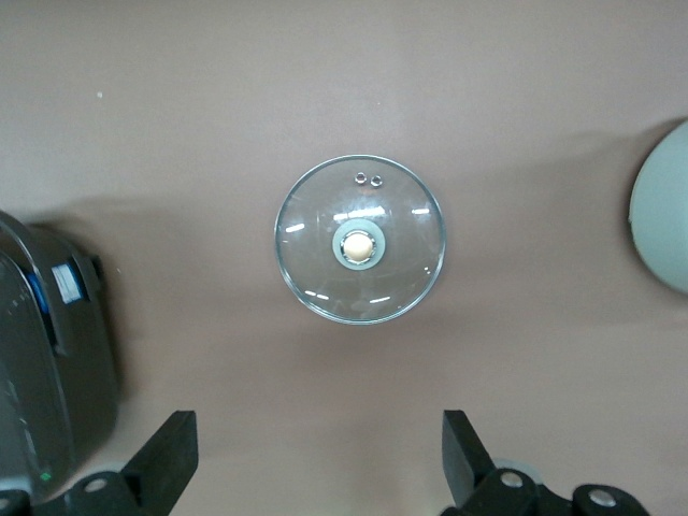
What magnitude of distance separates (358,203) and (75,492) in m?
0.505

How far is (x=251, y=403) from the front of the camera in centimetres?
64.3

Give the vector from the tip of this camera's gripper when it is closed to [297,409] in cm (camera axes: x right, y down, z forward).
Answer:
(-6.7, 16.3, 47.7)

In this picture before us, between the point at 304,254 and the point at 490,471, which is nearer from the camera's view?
the point at 490,471

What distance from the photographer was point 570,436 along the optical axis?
632 millimetres

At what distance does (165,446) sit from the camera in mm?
125

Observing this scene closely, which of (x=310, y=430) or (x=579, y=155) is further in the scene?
(x=310, y=430)

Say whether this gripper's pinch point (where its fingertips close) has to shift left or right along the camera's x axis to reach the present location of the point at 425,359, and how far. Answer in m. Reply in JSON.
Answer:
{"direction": "right", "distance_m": 0.126}

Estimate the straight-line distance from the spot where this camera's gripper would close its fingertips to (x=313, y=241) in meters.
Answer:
0.439

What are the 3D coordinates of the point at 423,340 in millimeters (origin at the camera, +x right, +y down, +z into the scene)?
(111, 114, 613)

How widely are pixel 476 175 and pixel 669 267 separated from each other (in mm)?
264

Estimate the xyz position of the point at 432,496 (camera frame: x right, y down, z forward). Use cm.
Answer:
(13.6, 37.3, 66.1)

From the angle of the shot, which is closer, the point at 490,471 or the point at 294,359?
the point at 490,471

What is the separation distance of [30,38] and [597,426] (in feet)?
3.200

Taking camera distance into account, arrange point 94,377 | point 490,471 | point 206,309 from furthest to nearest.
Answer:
1. point 206,309
2. point 94,377
3. point 490,471

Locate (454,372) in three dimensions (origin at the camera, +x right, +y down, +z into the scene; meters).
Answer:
(0.159, 0.164, 0.620)

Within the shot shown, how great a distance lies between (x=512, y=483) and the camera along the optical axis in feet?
0.333

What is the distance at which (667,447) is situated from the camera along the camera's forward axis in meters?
0.629

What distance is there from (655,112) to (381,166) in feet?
1.197

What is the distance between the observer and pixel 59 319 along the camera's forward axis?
47.9 cm

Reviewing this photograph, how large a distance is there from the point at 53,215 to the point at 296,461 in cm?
52.0

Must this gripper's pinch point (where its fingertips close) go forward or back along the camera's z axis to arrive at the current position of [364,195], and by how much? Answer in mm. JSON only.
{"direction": "forward", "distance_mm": 413}

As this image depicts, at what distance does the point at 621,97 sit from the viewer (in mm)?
540

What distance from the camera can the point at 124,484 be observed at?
0.345 feet

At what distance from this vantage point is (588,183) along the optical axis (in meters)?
0.562

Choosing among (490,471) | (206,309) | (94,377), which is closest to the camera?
(490,471)

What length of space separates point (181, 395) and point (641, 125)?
0.761m
